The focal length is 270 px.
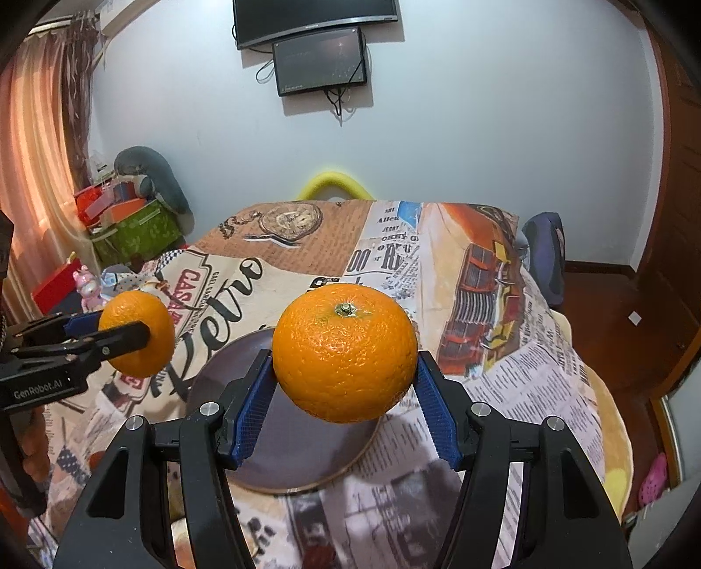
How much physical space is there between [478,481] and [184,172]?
1.724 m

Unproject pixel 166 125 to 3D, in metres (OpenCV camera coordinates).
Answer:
(-1.018, -0.955, 1.108)

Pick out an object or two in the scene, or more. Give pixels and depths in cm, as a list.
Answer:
- plate [289,433]: 22.2 cm

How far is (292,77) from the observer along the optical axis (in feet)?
2.920

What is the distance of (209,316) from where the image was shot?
1.170 ft

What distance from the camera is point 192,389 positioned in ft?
0.785

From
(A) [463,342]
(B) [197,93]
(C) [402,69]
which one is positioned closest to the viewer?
(A) [463,342]

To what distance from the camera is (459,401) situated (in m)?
0.076

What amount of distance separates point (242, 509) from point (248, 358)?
171 mm

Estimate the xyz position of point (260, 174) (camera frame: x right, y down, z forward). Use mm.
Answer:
(-423, -593, 1263)

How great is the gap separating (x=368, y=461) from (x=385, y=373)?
157mm

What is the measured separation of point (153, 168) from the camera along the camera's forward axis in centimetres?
113.3

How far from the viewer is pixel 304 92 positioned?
3.100 feet

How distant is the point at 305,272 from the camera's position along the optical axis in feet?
1.460

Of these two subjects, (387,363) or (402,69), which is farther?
(402,69)

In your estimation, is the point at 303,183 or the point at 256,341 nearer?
the point at 256,341

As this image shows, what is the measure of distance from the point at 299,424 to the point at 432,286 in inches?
9.66

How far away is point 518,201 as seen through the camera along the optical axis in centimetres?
112.0
